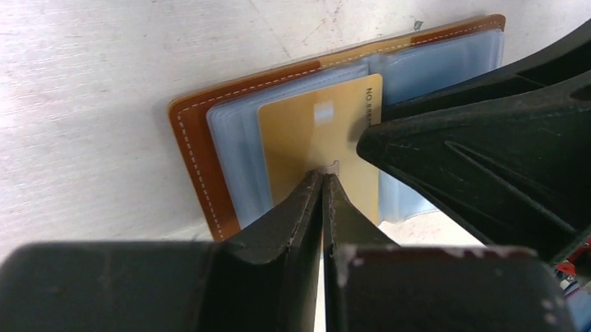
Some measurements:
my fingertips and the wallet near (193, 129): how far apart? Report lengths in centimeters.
5.5

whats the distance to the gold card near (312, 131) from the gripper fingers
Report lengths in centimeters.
2.2

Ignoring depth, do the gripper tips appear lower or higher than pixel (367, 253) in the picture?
higher

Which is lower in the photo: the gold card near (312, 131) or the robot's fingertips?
the robot's fingertips

